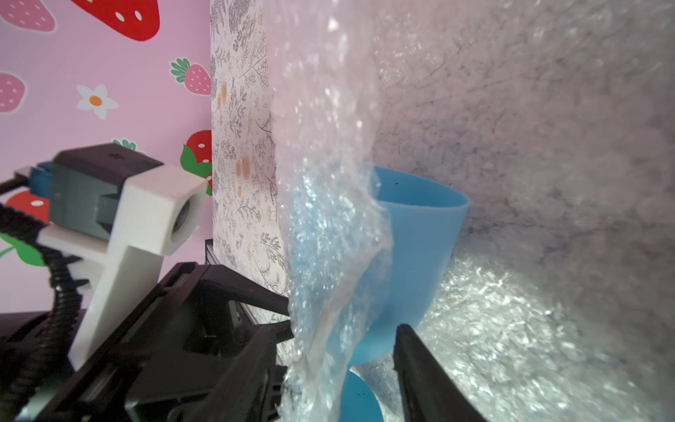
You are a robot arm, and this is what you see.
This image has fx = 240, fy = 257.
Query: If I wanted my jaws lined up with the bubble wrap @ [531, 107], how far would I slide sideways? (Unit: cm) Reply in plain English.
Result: The left/right gap between the gripper fingers and the bubble wrap @ [531, 107] measures 8.8 cm to the right.
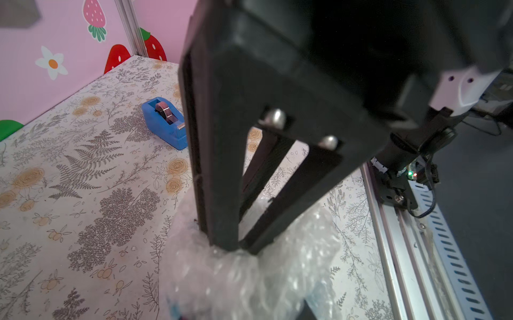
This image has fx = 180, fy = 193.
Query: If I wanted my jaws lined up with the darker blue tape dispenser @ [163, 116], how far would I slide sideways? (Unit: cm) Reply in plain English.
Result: The left/right gap between the gripper fingers and the darker blue tape dispenser @ [163, 116] measures 17.3 cm to the left.
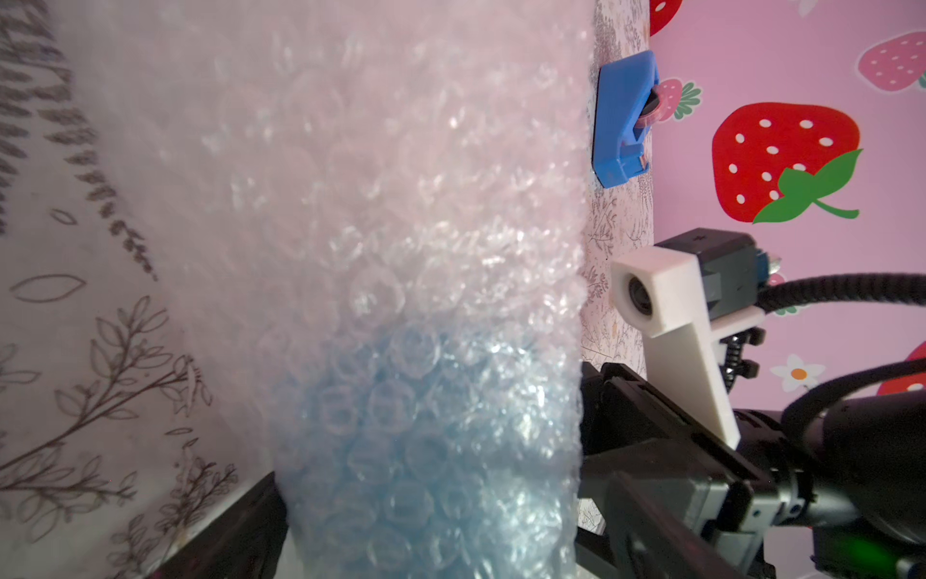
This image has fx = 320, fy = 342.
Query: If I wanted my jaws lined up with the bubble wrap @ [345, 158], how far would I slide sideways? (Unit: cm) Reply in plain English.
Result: The left/right gap between the gripper fingers and the bubble wrap @ [345, 158] measures 1.9 cm to the left.
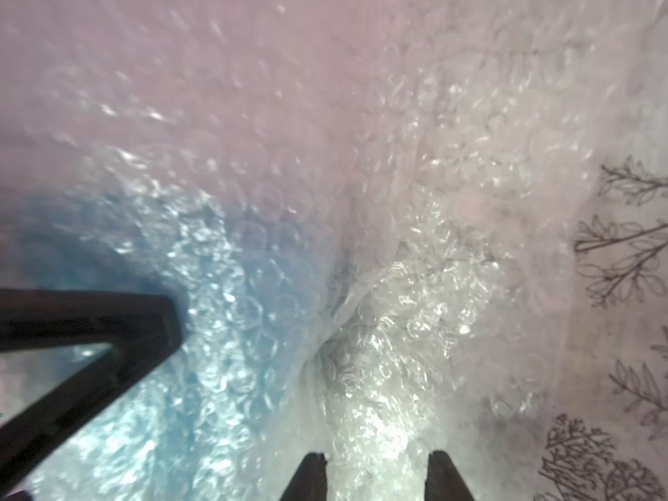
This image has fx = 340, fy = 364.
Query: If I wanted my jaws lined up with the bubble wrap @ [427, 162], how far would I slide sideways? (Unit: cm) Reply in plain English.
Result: The left/right gap between the gripper fingers and the bubble wrap @ [427, 162] measures 1.8 cm to the right.
